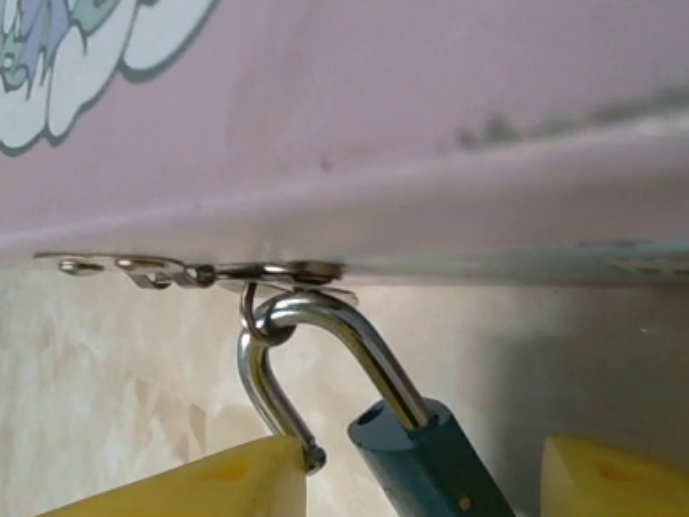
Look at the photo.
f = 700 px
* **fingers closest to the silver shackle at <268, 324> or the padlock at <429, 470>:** The padlock
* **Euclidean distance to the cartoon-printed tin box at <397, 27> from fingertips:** 3 inches
